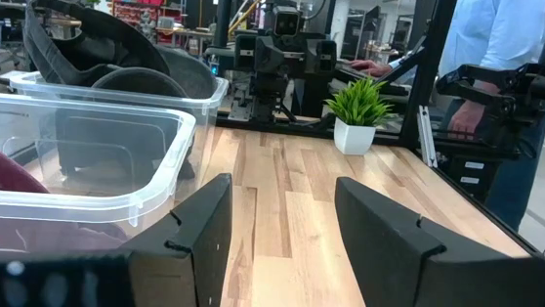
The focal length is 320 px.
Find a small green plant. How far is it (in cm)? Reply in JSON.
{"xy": [357, 106], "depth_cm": 65.3}
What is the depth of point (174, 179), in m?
0.207
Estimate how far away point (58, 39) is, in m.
0.396
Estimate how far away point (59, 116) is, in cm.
35.8
